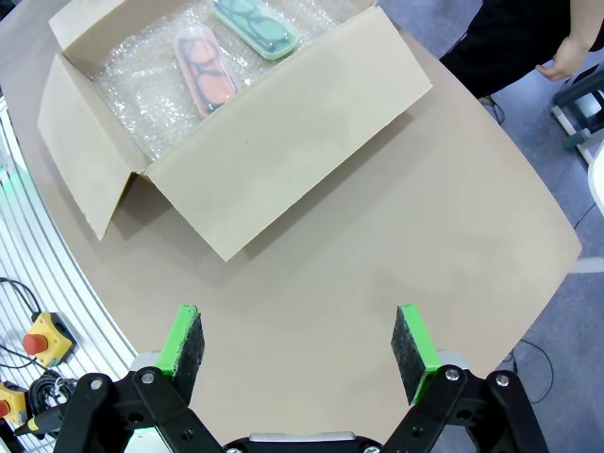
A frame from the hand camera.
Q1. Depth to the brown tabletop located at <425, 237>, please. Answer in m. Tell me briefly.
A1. Maybe 0.420m.

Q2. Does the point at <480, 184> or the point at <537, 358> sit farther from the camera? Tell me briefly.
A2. It's the point at <537, 358>.

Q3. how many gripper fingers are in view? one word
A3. Two

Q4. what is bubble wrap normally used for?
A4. It cushions fragile items so they don't get damaged in shipping or storage.

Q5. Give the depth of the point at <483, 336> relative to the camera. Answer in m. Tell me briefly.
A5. Roughly 0.407m from the viewpoint.

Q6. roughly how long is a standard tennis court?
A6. A standard tennis court is about 23.8 metres (78 feet) long.

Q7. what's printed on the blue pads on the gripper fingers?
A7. The pads are green and black, with no visible print.

